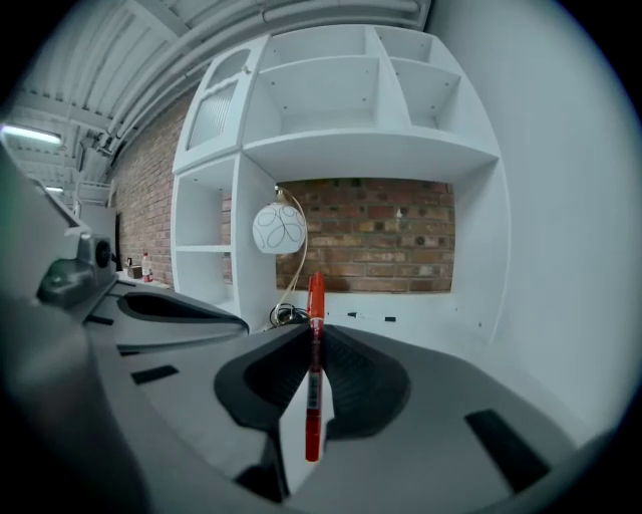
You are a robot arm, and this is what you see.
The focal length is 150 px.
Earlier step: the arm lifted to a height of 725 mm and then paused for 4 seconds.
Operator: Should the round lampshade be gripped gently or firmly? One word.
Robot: Gently
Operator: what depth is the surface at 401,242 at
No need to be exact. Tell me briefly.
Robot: Estimated at 22 inches.
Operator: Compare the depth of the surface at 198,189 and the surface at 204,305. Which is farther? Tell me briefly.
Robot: The surface at 198,189 is the more distant one.
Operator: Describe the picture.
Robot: A red pen is at the gripper in front of a white shelving unit with a round patterned lamp and a brick wall behind.
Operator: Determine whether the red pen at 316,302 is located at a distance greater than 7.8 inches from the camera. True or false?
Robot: false
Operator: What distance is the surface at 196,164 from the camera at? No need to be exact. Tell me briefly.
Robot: That's 13 inches.
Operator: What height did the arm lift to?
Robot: The arm lifted to 725 mm.
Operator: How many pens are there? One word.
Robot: One
